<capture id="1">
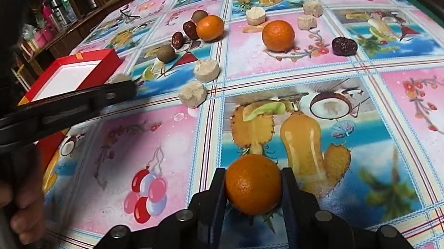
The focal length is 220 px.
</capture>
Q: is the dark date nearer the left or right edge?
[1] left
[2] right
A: 2
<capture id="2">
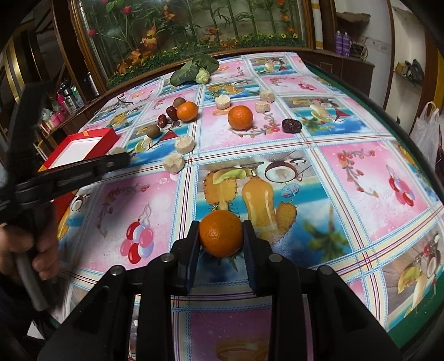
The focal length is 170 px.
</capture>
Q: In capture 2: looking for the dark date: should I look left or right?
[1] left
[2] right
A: 2
